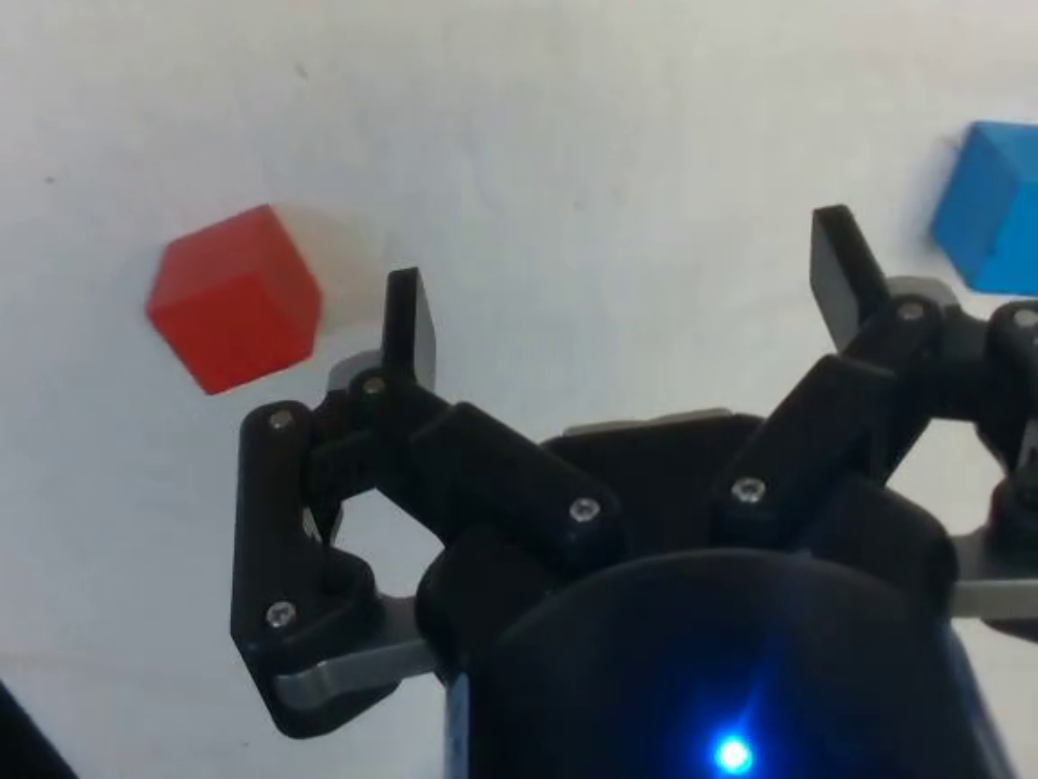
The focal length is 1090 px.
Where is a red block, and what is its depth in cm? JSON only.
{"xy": [233, 296], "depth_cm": 42.0}
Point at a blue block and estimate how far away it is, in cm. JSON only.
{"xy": [990, 208], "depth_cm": 41.7}
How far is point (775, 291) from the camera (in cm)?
48.3
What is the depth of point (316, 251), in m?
0.47
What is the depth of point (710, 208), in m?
0.46
